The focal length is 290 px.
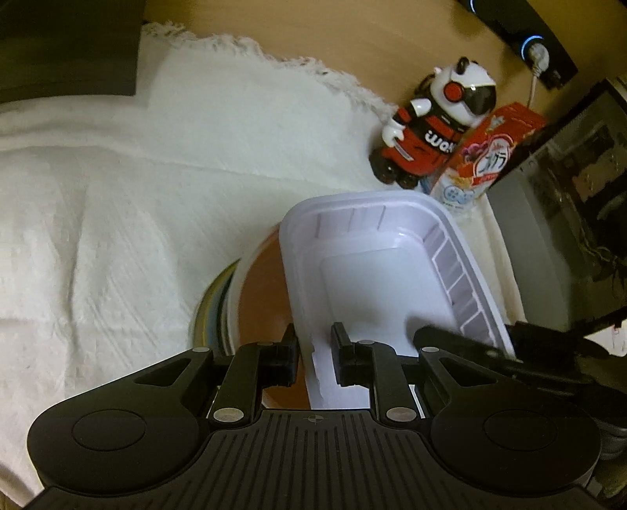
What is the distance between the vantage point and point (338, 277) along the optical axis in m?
0.181

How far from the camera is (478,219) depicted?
1.738 ft

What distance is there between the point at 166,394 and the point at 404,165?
433mm

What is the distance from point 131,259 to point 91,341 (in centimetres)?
9.2

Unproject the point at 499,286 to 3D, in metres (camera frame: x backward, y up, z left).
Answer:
(-0.474, -0.054, -0.345)

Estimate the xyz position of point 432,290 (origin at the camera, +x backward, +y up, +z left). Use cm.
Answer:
(-18.2, -2.2, -7.7)

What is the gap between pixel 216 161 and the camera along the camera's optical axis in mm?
338

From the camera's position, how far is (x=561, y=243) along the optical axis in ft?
1.276

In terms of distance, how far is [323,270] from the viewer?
0.181 metres

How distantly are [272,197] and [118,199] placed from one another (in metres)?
0.185

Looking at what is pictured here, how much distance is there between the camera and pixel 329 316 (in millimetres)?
167

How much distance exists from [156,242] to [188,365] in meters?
0.238

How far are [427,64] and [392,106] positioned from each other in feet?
0.326

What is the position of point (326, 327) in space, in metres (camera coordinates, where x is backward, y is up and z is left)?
(-0.162, -0.039, -0.007)

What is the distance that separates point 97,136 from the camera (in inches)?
9.83

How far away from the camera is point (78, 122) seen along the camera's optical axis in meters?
0.234

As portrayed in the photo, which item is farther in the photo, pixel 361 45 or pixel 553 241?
pixel 553 241

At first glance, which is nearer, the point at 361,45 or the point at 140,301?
the point at 140,301

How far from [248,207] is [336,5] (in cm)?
29.8

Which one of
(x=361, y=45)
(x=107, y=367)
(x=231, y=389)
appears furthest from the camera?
(x=361, y=45)

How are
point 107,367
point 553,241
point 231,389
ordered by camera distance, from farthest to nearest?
1. point 553,241
2. point 107,367
3. point 231,389

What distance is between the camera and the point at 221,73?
1.026 feet

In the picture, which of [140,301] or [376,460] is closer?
[376,460]
